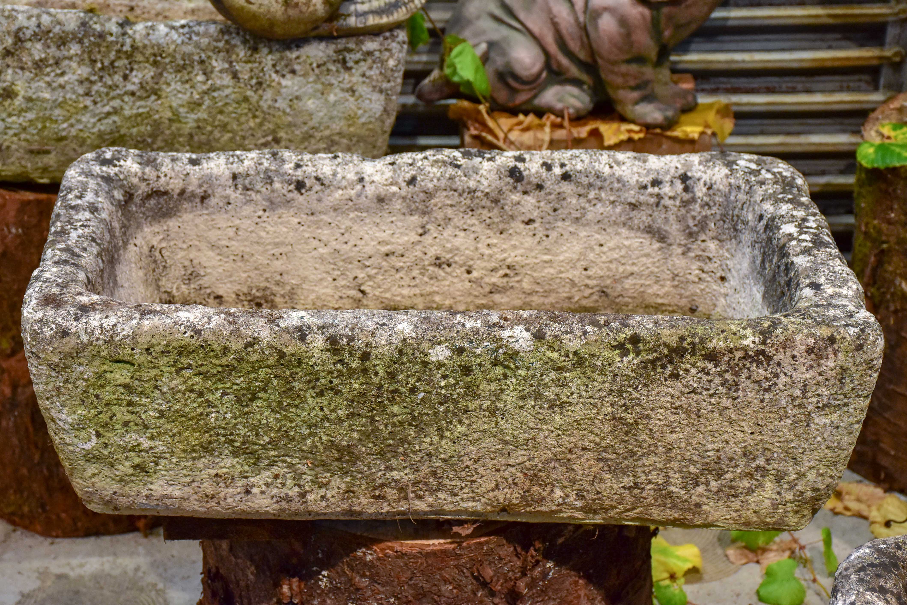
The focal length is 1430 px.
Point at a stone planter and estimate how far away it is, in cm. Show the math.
Position in the image: (435, 339)
Edge pixels: (23, 326), (880, 352)
Span in the image = sqrt((880 - 23)^2 + (352 - 326)^2) = 857 px
Real span: about 54.8 cm
Distance from the camera = focal length * real span / span in the image = 1430 * 54.8 / 857 = 91.4 cm
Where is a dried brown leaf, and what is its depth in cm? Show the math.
Position in the image: (762, 553)
Edge pixels: (727, 558), (796, 549)
Span in the image = sqrt((796 - 727)^2 + (558 - 549)^2) = 70 px
Real span: about 6.5 cm
Distance from the camera = focal length * real span / span in the image = 1430 * 6.5 / 70 = 132.8 cm
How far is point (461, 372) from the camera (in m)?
0.883
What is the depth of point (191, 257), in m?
1.092
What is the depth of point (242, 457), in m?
0.907
